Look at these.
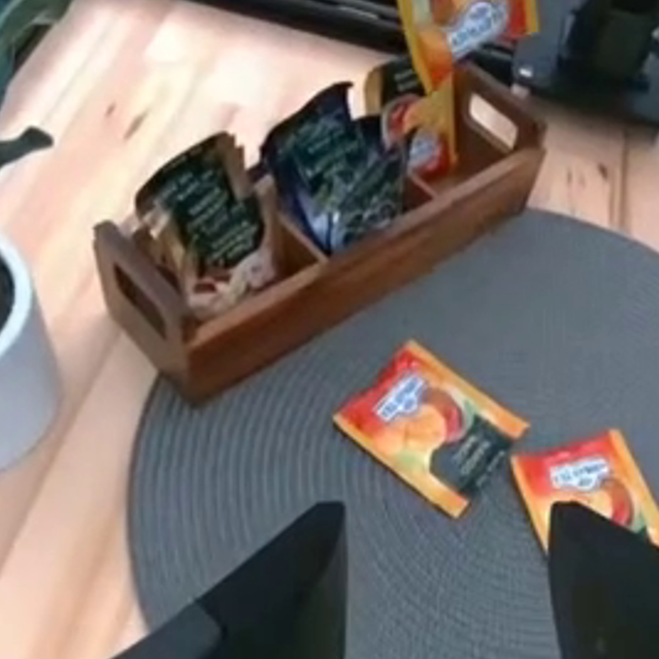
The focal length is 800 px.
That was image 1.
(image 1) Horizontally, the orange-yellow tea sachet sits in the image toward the right.
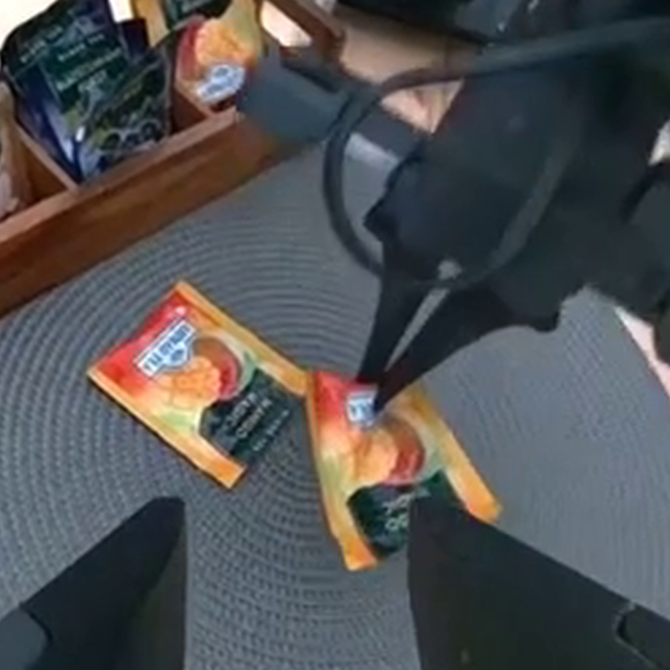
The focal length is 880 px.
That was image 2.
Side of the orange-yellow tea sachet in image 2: left.
